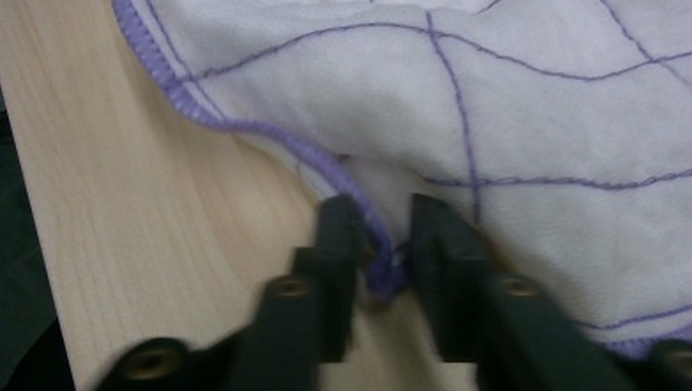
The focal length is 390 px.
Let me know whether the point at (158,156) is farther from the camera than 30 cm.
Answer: no
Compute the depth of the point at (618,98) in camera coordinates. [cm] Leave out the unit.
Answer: 10.7
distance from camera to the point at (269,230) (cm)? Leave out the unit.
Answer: 11.4
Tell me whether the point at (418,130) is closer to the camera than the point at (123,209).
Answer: yes
